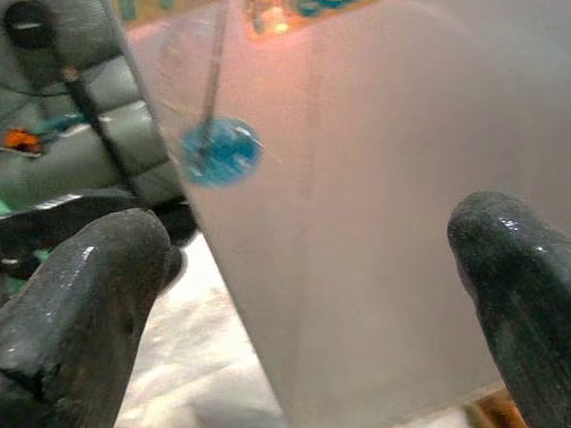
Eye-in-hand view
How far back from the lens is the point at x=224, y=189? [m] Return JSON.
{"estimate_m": 0.456}
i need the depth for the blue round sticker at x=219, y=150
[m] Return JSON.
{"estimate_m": 0.434}
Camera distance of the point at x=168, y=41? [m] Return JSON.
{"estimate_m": 0.378}
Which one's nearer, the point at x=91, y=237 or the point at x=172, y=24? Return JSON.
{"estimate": "point at x=91, y=237"}
